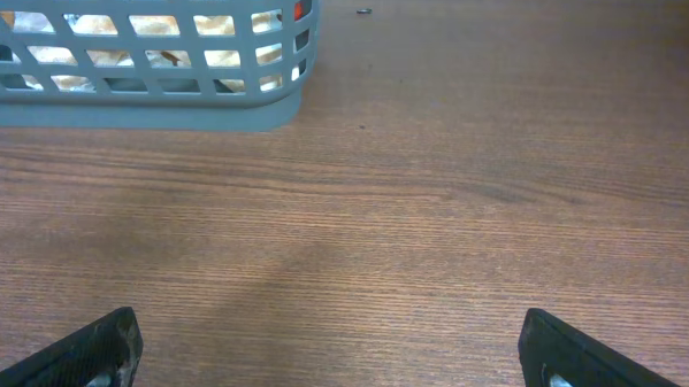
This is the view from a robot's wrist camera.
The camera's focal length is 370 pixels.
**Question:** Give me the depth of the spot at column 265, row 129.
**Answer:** About 301 millimetres.

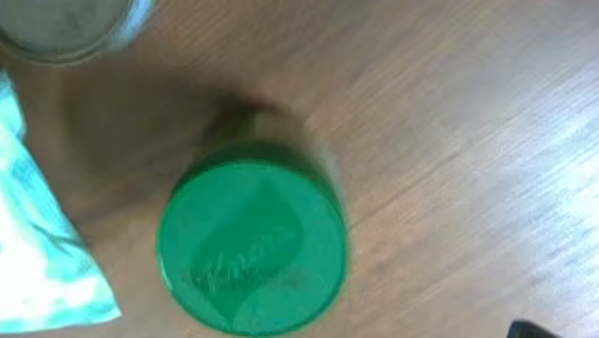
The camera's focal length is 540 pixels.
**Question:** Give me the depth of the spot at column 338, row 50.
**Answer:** About 242 millimetres.

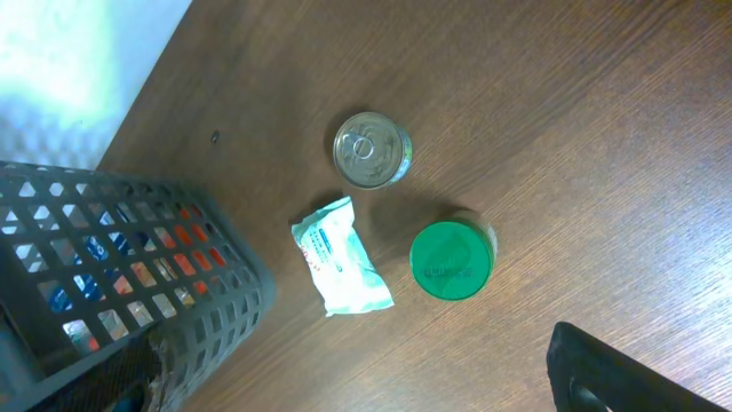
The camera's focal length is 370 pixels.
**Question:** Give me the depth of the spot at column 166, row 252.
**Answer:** About 366 millimetres.

